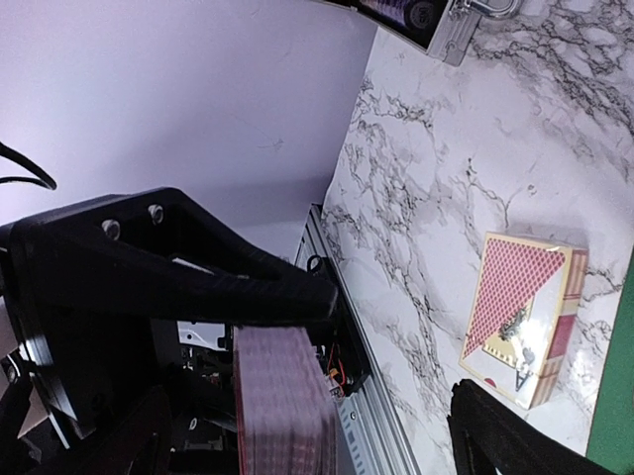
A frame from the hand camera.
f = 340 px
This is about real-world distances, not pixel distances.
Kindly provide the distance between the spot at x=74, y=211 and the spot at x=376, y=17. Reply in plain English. Just about 35.1cm.
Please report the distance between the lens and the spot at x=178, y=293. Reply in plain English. Estimated at 7.5cm.
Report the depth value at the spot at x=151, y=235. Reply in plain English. The spot at x=151, y=235 sits about 10.2cm away.
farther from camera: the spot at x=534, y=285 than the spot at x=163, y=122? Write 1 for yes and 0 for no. 0
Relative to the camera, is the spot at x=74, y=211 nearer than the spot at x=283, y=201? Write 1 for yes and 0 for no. 1
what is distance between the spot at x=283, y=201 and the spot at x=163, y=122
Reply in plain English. Estimated: 24.1cm.
